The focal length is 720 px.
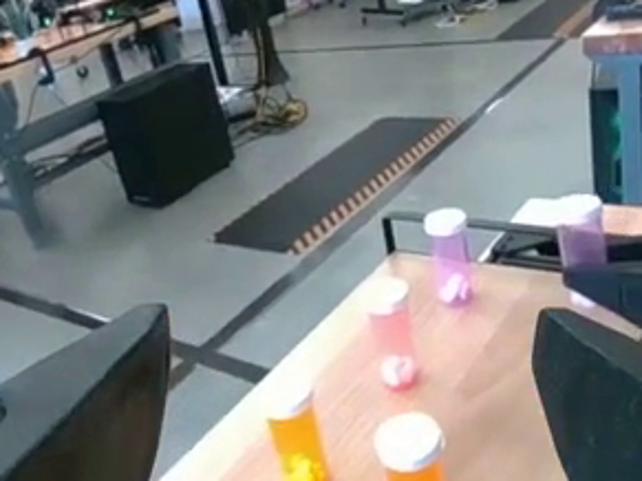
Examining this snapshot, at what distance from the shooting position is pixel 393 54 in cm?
511.7

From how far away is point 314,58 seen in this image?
5487mm

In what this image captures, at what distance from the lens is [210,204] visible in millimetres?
3401

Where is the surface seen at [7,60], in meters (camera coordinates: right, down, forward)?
(-1.431, -0.821, 3.189)

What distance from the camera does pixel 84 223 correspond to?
3.484m

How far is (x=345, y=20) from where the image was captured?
6249mm

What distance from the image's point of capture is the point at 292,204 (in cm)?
320.4

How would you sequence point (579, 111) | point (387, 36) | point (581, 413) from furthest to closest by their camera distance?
point (387, 36) > point (579, 111) > point (581, 413)

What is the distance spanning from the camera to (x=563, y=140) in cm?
319.4

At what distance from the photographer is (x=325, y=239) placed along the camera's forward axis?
2830 mm

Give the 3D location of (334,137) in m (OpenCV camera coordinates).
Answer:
(0.070, -0.560, 3.885)

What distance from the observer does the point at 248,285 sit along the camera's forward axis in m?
2.626

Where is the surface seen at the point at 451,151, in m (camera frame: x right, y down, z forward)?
(0.613, -0.424, 3.390)

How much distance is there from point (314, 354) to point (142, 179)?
3216 mm

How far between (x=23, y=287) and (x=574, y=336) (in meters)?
3.165

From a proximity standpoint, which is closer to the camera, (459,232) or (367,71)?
(459,232)

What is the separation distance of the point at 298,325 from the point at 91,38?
6.473ft

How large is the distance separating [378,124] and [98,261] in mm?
1695

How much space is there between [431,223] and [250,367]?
1.761 m

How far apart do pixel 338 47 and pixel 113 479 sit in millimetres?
5739

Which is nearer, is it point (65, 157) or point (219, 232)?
point (219, 232)

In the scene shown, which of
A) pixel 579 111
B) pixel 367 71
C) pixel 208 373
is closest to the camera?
pixel 208 373

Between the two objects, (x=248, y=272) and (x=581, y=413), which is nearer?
(x=581, y=413)
